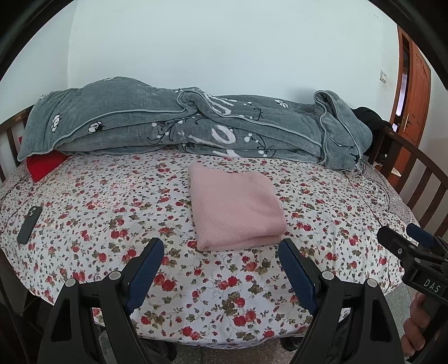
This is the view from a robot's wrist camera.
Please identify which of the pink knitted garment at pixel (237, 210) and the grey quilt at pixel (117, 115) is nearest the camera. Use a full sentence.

Between the pink knitted garment at pixel (237, 210) and the grey quilt at pixel (117, 115), the lens is nearest to the pink knitted garment.

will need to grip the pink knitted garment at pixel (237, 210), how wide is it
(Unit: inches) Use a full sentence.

From the image, the width of the pink knitted garment at pixel (237, 210) is estimated at 7.4 inches.

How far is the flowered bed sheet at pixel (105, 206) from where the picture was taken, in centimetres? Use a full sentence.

From the lens, the flowered bed sheet at pixel (105, 206) is about 38.4 centimetres away.

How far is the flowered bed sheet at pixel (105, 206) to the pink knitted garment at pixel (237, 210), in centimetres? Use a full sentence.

The flowered bed sheet at pixel (105, 206) and the pink knitted garment at pixel (237, 210) are 34.3 centimetres apart.

